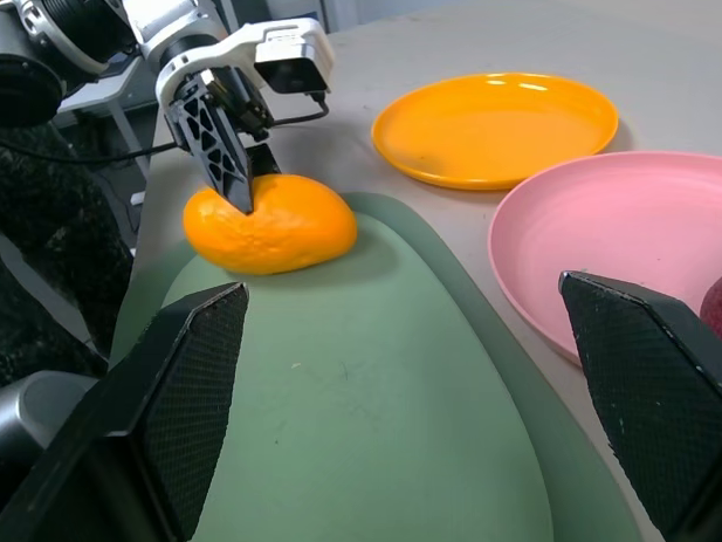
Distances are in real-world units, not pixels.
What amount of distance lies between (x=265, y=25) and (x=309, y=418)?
234mm

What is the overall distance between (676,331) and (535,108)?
39.5 centimetres

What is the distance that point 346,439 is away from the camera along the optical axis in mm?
204

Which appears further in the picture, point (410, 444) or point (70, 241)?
point (70, 241)

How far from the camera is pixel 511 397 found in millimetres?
206

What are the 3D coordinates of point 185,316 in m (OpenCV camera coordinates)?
(-0.029, 0.007, 0.075)

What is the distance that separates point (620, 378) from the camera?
0.080m

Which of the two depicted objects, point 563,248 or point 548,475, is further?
point 563,248

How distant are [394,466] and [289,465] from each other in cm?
4.6

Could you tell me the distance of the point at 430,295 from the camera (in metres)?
0.258

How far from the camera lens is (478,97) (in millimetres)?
439

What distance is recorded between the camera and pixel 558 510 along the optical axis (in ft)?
0.553

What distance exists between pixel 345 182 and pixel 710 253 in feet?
0.797

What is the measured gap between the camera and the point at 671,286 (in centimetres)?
23.8

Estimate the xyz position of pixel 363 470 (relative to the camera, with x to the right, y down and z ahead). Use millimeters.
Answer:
(1, 83, 193)

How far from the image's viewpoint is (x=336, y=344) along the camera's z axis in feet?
0.799

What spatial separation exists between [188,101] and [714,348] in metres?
0.276

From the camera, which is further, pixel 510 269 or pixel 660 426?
pixel 510 269

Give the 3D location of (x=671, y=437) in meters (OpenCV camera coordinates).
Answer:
(0.045, 0.024, 0.067)

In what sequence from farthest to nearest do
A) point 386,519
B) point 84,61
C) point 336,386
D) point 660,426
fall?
point 84,61 > point 336,386 > point 386,519 > point 660,426

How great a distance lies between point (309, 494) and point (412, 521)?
4.3 centimetres

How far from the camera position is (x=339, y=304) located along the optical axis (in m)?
0.262

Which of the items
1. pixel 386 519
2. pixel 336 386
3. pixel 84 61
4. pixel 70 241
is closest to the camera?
pixel 386 519
